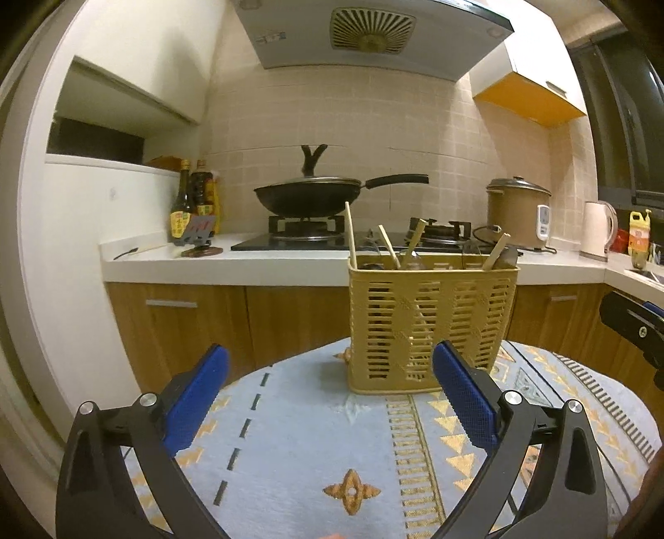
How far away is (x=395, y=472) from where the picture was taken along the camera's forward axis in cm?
15.9

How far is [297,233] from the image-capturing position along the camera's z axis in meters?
0.687

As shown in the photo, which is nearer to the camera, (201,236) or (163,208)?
(201,236)

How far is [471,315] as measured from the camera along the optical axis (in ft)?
0.753

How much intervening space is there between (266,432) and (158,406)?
0.188 meters

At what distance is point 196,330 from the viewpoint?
18.87 inches

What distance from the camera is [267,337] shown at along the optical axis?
49.0cm

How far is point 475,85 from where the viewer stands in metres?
0.803

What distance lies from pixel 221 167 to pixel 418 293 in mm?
1010

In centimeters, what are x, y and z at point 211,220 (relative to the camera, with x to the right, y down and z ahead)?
(-24.9, -11.3, 48.0)

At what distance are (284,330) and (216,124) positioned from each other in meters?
0.954

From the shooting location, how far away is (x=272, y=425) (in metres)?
0.218

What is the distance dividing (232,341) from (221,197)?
2.336ft

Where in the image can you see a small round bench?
(291, 456)

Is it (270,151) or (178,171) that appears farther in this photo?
(270,151)

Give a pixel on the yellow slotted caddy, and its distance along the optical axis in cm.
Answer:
(432, 328), 23.5 cm

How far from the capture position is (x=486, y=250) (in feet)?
1.896

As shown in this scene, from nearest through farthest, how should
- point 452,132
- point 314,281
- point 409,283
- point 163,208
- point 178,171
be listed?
1. point 409,283
2. point 314,281
3. point 163,208
4. point 178,171
5. point 452,132

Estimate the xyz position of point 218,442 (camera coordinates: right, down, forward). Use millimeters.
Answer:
(-108, 160, 188)
